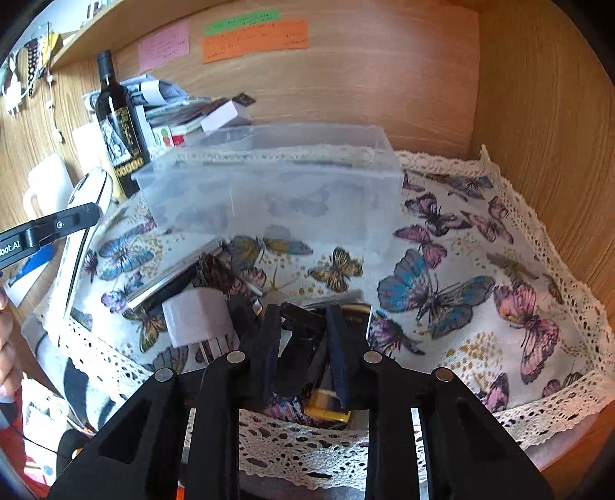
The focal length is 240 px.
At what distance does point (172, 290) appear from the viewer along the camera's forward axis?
172 millimetres

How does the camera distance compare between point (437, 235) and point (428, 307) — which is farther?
point (437, 235)

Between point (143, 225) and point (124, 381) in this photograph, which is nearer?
point (124, 381)

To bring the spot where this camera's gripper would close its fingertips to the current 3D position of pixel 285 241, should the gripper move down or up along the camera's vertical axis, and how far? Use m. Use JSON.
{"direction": "up", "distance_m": 0.049}

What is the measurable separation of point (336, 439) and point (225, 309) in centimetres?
9.8

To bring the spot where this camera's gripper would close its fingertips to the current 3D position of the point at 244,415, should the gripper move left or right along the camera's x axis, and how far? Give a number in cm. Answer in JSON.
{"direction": "left", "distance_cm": 3.2}

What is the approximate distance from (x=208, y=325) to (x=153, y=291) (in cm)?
8.6

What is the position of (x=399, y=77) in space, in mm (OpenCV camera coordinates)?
(169, -307, 300)

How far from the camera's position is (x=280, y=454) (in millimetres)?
88

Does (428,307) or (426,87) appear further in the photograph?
(426,87)

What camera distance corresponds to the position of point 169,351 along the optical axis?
0.445 feet

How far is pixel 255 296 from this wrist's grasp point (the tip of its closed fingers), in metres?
0.055

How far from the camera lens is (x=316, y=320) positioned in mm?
115

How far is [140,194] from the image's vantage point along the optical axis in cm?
31.7

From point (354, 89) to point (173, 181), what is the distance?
341mm

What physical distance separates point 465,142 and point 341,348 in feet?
1.546

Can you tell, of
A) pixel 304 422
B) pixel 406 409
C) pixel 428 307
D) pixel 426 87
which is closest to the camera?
pixel 406 409

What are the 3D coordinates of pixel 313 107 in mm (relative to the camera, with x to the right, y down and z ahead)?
(20, -269, 374)

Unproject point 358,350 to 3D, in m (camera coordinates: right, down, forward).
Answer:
(0.020, 0.034, 0.078)

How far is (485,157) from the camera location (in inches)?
10.53

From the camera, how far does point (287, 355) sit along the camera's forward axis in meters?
0.109

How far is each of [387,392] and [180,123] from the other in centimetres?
44.1

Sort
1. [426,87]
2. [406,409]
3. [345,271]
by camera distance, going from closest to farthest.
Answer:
[406,409] < [345,271] < [426,87]

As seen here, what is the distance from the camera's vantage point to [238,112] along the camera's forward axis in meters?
0.340

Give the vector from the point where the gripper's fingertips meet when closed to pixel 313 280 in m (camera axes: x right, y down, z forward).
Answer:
(0.008, -0.017, 0.051)

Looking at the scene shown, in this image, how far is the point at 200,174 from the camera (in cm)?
17.9

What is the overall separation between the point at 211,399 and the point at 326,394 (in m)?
0.074
